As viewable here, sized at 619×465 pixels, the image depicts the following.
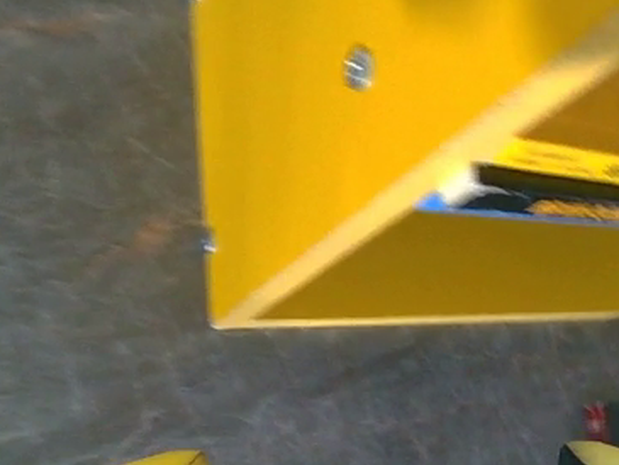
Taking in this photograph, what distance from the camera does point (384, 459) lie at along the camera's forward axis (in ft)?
0.950

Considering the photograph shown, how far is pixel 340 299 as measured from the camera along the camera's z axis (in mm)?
295

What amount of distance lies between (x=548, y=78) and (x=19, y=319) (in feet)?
0.678

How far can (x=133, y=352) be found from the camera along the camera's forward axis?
0.262m

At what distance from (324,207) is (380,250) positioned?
0.129 meters

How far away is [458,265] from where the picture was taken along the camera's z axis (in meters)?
0.330

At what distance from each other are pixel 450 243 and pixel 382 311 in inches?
2.24

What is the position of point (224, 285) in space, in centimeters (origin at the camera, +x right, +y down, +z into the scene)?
(-3.2, 2.1, 26.5)

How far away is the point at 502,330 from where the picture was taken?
34.3 centimetres

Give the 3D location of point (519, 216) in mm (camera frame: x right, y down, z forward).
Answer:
(56, -4, 173)

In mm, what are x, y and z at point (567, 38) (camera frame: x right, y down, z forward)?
(44, -33, 109)

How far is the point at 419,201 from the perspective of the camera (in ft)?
0.542

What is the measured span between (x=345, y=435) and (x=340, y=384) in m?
0.022

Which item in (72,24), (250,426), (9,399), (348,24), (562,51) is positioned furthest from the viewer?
(72,24)

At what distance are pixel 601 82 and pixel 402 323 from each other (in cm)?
17.5

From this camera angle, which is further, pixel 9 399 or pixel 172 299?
pixel 172 299

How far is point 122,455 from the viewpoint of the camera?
24.8 cm

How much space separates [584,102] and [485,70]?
0.151 feet

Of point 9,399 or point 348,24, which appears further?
point 9,399

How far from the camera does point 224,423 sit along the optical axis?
0.267 m

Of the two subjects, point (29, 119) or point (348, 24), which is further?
point (29, 119)

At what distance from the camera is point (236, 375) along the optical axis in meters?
0.276

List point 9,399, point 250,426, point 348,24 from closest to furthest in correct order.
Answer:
point 348,24
point 9,399
point 250,426
